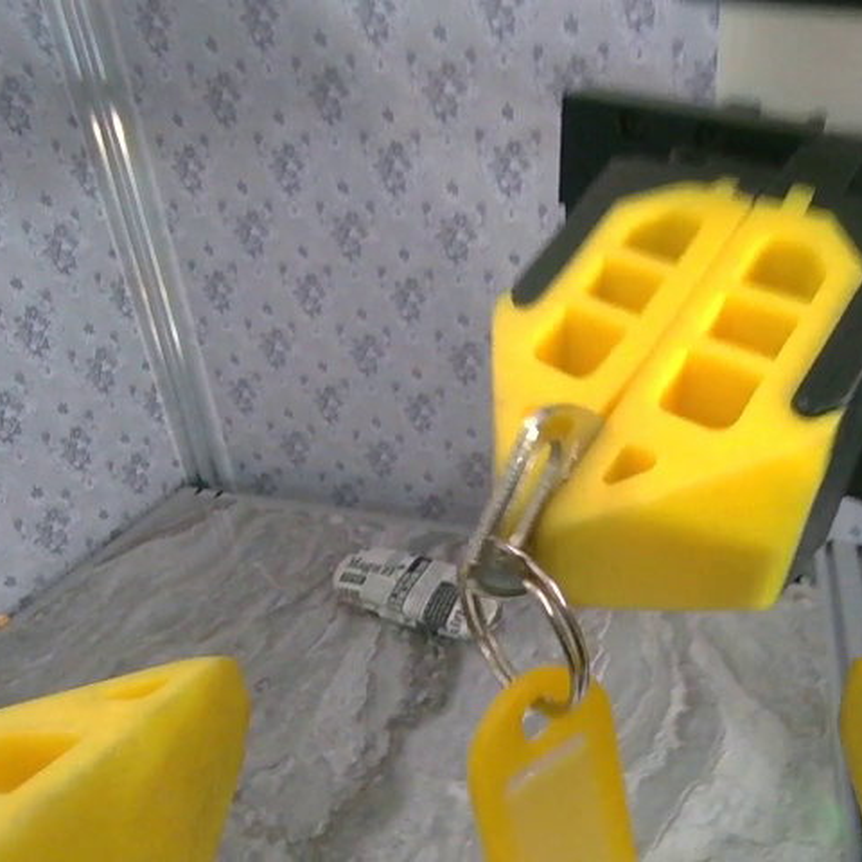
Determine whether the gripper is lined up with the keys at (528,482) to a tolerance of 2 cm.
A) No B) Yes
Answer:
A)
